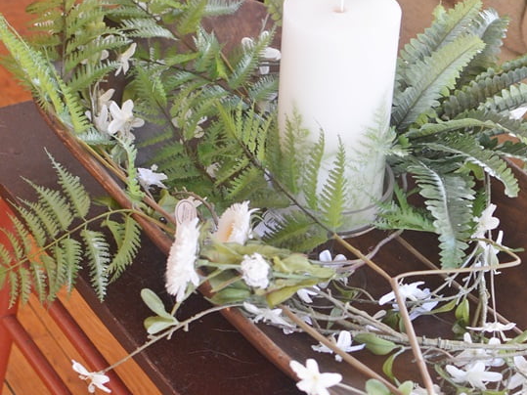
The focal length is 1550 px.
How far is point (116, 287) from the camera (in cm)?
102.6
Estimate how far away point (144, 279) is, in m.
1.03
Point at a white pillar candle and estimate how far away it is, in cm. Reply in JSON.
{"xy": [342, 80], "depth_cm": 98.4}
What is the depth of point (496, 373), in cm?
93.3
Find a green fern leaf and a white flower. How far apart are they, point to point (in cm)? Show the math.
Green fern leaf: at (447, 209), depth ≈ 98.6 cm
White flower: at (183, 251), depth ≈ 87.7 cm
Offset across the image ≈ 16.0 cm
Depth offset = 98.6 - 87.7 = 10.9 cm
Distance = sqrt(offset across the image^2 + depth offset^2) = sqrt(16.0^2 + 10.9^2) = 19.4 cm
